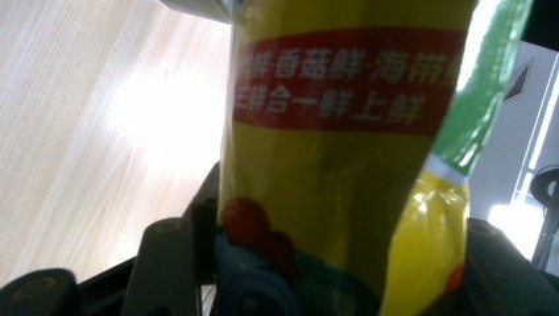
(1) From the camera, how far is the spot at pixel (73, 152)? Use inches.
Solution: 7.7in
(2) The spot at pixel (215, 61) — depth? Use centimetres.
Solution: 34.7cm
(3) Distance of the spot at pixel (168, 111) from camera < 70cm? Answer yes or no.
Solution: yes
